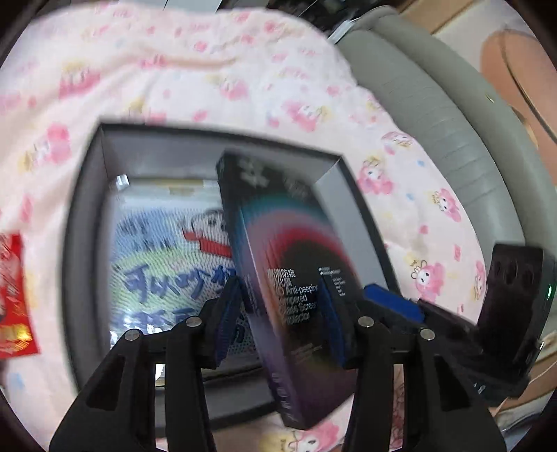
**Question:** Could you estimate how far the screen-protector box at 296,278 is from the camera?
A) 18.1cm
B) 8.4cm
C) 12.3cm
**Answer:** C)

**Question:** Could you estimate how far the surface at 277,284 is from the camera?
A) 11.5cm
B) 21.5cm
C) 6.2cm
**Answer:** A)

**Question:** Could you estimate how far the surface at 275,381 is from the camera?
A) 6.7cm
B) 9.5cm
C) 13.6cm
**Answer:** B)

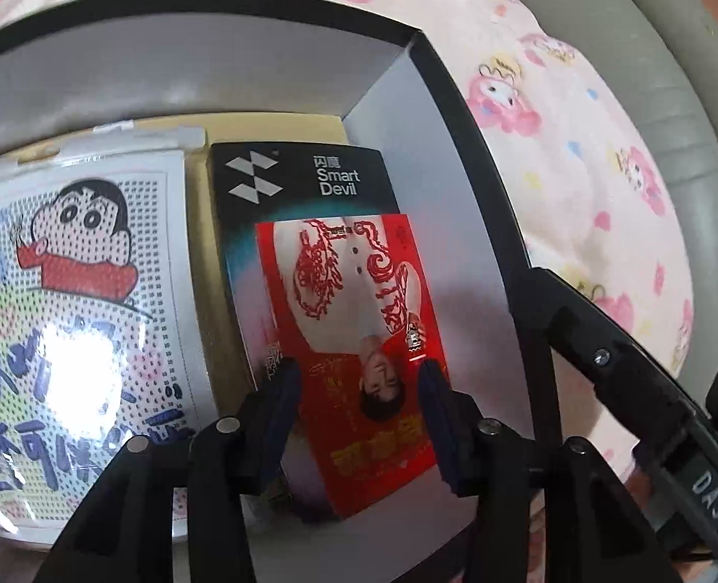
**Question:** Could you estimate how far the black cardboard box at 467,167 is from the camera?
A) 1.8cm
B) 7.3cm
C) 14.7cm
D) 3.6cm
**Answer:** C)

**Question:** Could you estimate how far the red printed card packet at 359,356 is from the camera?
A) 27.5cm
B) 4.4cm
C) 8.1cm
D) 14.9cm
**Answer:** D)

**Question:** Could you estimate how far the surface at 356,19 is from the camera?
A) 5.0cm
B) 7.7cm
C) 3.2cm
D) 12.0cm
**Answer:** D)

